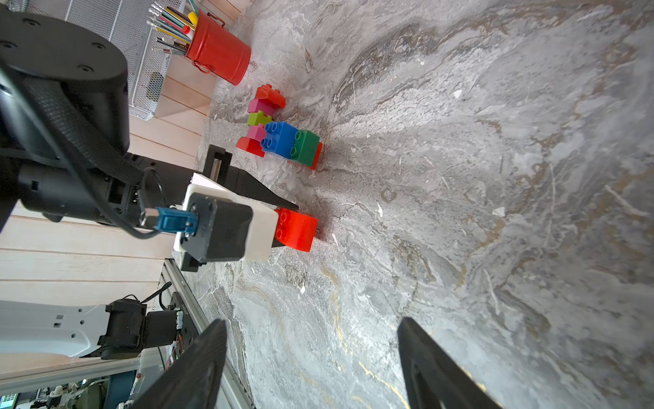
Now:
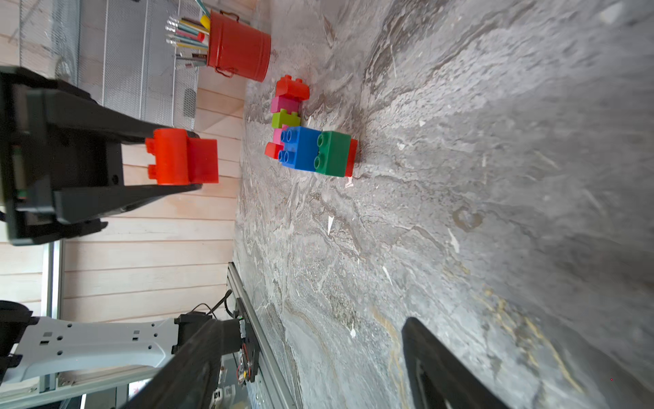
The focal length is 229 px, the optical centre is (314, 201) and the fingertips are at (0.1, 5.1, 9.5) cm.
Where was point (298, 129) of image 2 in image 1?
[282, 124]
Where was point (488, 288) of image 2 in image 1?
[396, 235]
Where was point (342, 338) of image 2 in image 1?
[292, 297]
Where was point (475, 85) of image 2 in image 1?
[399, 117]
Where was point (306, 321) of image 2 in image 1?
[259, 293]
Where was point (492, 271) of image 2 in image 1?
[398, 225]
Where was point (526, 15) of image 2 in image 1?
[426, 84]
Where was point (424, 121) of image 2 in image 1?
[369, 135]
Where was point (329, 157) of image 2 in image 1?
[303, 149]
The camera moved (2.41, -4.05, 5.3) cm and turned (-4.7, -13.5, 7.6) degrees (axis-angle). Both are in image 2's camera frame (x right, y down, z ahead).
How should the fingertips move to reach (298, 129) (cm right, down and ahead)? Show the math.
Match in image 1: (282, 124)
Lens distortion: small
With the camera's turn undone = (282, 124) rotated by (4.7, 13.5, -7.6) degrees = (325, 105)
Shift in x = 325 - 298 = 27 px
Pixels from centre = 325 - 314 = 11 px
Depth = (focal length * move right - pixels from centre * move ahead) / shift = (229 * 2.41 - 11 * 5.3) / 27 = (551.89 - 58.3) / 27 = 493.59 / 27 = 18.3 cm
Right of the camera ≈ -1.3 cm
Down from the camera ≈ -5.4 cm
From the fingertips = (right, down, depth) - fingertips = (-1.3, -5.4, 18.3) - (0.1, 5.1, 9.5) = (-1.4, -10.5, 8.8) cm
Would the fingertips close on that exact spot? no
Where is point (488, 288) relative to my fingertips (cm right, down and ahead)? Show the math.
Match in image 1: (396, 235)
Lens distortion: small
With the camera's turn undone = (396, 235) rotated by (4.7, 13.5, -7.6) degrees = (466, 203)
Shift in y = 203 - 288 = -85 px
Pixels from centre = 203 - 201 = 2 px
Depth = (focal length * move down - pixels from centre * move ahead) / shift = (229 * (-4.05) - 2 * 5.3) / (-85) = (-927.45 - 10.6) / (-85) = -938.05 / (-85) = 11.0 cm
Right of the camera ≈ 8.4 cm
Down from the camera ≈ 3.9 cm
From the fingertips = (right, down, depth) - fingertips = (8.4, 3.9, 11.0) - (0.1, 5.1, 9.5) = (8.3, -1.2, 1.5) cm
Would the fingertips close on that exact spot? no
